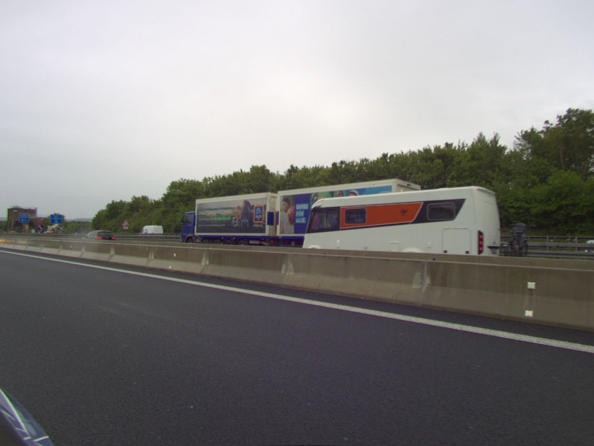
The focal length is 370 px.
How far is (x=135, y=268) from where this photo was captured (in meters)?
14.0

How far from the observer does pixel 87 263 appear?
16242 mm

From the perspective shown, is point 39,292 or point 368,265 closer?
point 368,265

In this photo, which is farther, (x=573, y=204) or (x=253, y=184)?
(x=253, y=184)

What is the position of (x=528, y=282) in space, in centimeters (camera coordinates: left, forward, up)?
(-358, 566, -89)

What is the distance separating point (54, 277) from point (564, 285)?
1302 cm

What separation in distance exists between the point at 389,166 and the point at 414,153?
4.88m

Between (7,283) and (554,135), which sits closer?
(7,283)

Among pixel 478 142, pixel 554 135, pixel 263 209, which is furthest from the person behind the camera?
pixel 478 142

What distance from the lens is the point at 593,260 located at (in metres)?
7.09

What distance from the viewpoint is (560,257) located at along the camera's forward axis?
359 inches

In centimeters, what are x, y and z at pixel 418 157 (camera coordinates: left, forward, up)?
(-1793, 5427, 935)

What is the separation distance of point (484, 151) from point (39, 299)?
158 feet

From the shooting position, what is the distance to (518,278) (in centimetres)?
572

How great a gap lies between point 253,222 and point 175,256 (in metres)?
10.7

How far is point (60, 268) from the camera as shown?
570 inches

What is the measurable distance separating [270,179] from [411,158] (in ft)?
86.8

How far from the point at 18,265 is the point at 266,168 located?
63.7m

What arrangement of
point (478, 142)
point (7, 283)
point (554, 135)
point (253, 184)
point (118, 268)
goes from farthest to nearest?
point (253, 184) → point (478, 142) → point (554, 135) → point (118, 268) → point (7, 283)

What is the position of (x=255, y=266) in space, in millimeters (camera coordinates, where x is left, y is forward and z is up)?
(1079, 9848, -1115)

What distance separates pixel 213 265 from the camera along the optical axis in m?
11.1

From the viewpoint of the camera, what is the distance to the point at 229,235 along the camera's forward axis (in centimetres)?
2453

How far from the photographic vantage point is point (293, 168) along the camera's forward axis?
247 ft
